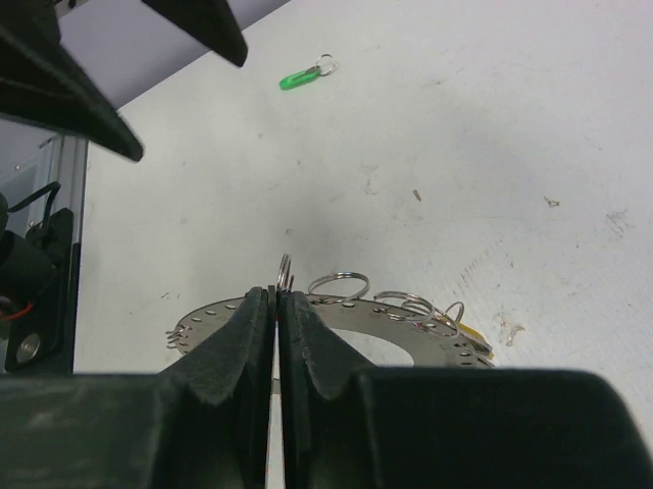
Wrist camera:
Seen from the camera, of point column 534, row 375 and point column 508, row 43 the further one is point column 508, row 43.
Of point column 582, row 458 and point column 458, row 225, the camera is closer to point column 582, row 458.
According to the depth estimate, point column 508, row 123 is 14 inches from the camera.
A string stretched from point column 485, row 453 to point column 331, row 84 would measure 19 inches.
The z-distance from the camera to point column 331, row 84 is 18 inches.
